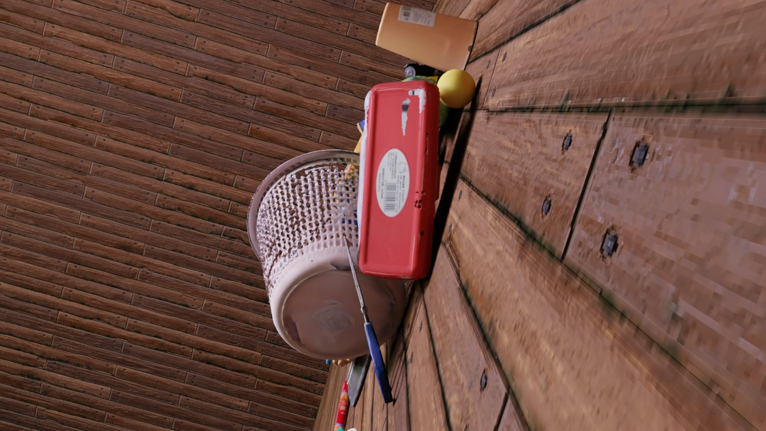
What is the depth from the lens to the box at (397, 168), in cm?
66.2
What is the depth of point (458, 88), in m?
0.629
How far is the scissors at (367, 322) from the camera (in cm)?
64.3
